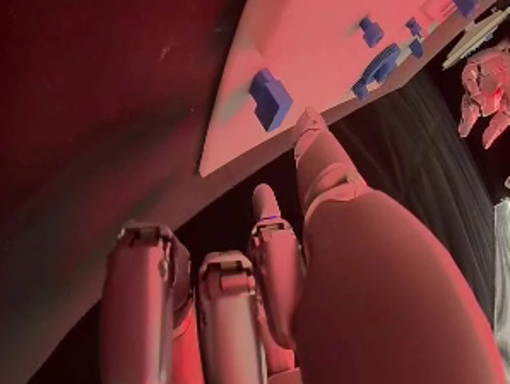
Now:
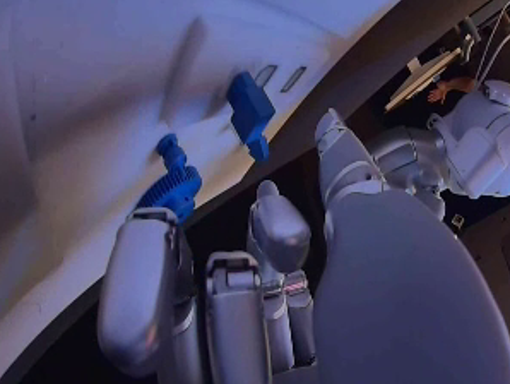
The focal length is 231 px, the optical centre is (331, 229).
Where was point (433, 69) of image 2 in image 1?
[486, 28]
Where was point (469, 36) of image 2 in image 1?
out of view
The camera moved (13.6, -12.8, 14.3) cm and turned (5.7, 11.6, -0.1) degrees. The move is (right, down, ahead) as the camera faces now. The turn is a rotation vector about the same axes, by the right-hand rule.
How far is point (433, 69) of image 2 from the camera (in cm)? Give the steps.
In image 1: (486, 28)
Lens distortion: too large to triangulate
Depth ≈ 121.0 cm
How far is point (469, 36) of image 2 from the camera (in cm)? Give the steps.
In image 1: out of view, so can't triangulate
Depth ≈ 88.6 cm
